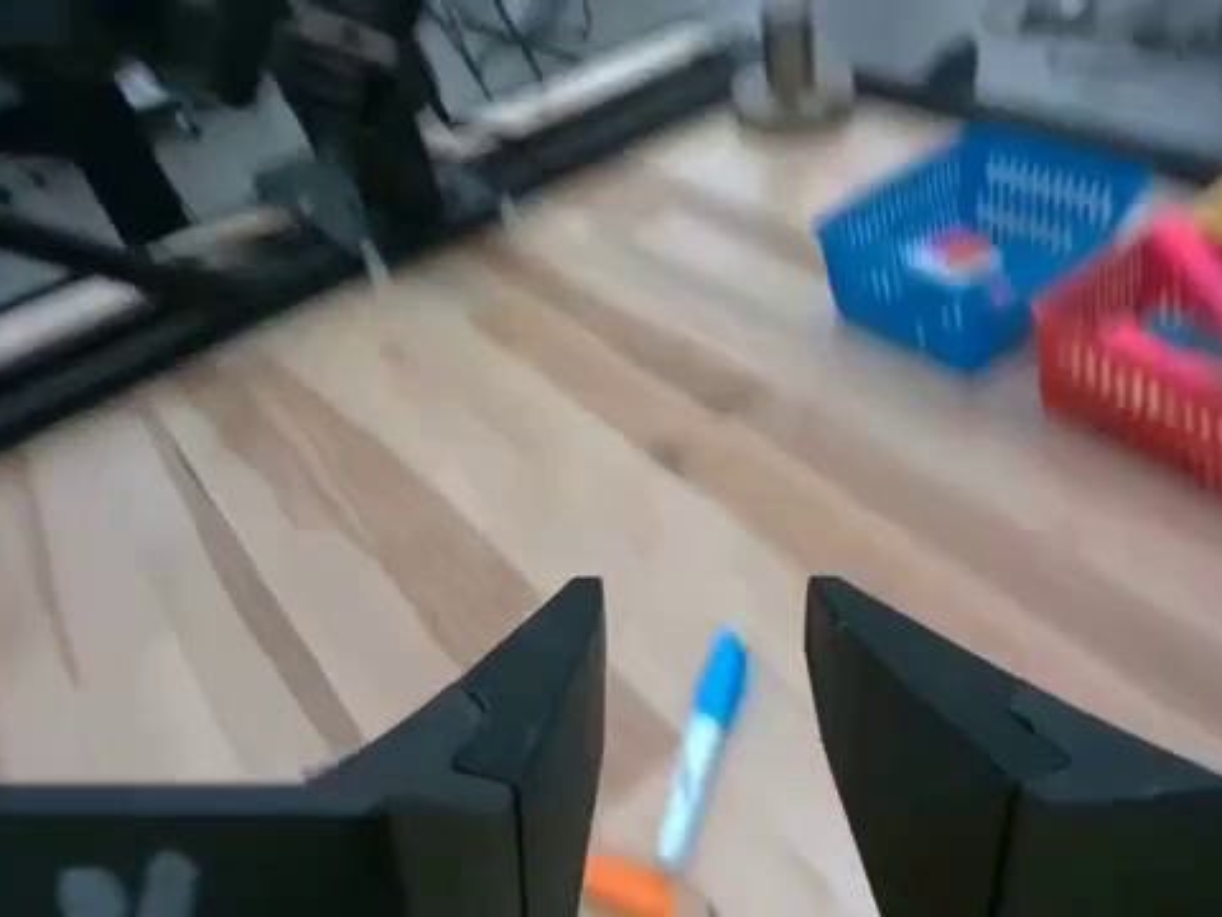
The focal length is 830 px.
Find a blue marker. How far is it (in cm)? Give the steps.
Pixel: (721, 683)
Edge pixels: (662, 865), (738, 638)
Size in the image = sqrt((738 - 662)^2 + (865 - 638)^2) = 239 px
Physical size: about 8.7 cm
Distance from the camera = focal length * physical size / size in the image = 830 * 8.7 / 239 = 30.2 cm
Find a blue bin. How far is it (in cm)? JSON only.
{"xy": [1022, 189], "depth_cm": 48.3}
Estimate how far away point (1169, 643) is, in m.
0.306
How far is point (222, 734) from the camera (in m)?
0.330
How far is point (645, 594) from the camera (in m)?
0.354
